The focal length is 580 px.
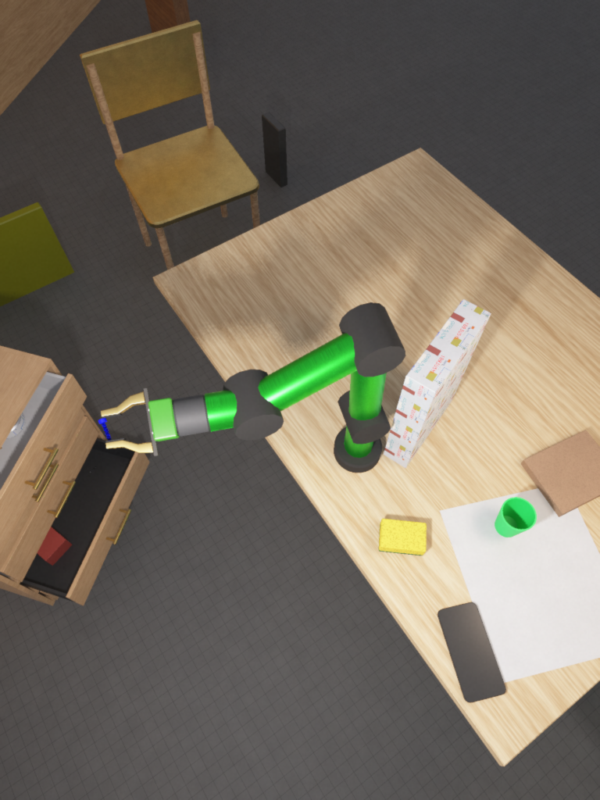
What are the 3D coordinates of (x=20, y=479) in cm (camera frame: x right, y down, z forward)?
(-67.4, 19.1, 139.9)

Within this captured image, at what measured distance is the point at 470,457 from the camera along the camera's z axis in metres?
1.22

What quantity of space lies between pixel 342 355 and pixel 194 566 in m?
1.30

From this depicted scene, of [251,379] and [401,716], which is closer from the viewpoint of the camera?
[251,379]

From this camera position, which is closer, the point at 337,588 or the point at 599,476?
the point at 599,476

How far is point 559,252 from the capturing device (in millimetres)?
2583

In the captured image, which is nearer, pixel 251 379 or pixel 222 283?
pixel 251 379

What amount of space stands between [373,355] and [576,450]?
0.62 m

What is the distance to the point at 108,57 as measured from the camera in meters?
1.92

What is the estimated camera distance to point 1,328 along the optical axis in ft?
7.88

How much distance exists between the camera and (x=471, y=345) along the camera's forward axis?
3.353 ft

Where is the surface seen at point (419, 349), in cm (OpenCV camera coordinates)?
(28.1, -11.8, 135.8)

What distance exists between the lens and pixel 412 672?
1758 mm

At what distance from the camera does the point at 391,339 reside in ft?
2.72

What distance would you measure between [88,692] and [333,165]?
2.47 metres

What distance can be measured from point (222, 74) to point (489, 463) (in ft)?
9.67

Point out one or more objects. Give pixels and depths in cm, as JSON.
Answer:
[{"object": "phone", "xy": [471, 652], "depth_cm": 102.8}]

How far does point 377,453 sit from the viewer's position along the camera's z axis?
1191 mm
